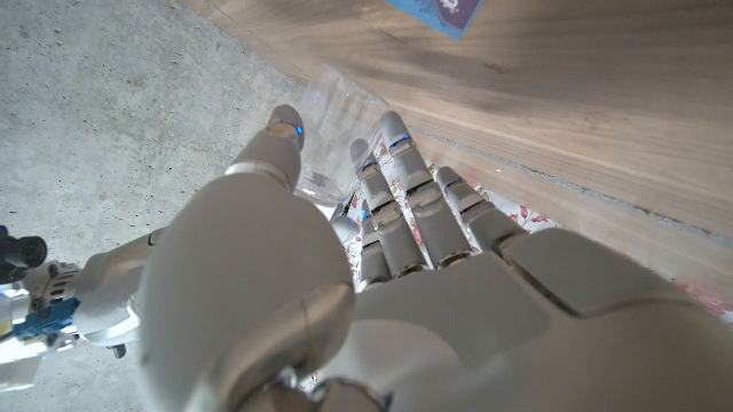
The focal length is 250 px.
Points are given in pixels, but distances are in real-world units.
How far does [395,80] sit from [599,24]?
0.175 metres

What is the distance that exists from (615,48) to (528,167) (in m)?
0.193

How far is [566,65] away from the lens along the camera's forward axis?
0.107 meters

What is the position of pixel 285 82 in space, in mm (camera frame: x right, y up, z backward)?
(-207, 329, -702)

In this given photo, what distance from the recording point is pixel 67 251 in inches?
23.79

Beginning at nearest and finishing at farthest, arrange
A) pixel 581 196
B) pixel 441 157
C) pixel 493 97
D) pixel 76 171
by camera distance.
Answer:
1. pixel 493 97
2. pixel 581 196
3. pixel 441 157
4. pixel 76 171

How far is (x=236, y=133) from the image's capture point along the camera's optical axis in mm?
689

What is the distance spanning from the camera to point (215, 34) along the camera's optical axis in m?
0.582

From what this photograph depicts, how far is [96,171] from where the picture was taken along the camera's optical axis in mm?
571

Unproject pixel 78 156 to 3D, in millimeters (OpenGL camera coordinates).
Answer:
(-604, 111, -545)

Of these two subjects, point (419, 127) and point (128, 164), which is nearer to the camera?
point (419, 127)

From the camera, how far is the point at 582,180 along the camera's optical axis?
0.213 metres

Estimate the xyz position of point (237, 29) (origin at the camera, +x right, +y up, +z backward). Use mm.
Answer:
(-223, 305, -460)

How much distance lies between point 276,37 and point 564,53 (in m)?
0.357

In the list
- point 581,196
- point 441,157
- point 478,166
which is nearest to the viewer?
point 581,196

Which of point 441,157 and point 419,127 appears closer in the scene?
point 419,127

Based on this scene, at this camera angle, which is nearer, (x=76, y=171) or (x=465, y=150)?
(x=465, y=150)

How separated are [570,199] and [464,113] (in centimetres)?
16.6

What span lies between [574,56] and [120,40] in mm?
740

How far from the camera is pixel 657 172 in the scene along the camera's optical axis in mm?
141

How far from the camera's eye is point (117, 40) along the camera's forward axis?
1.655 feet

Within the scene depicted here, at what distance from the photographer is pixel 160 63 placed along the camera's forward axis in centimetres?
55.2

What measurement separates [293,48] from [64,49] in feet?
1.573
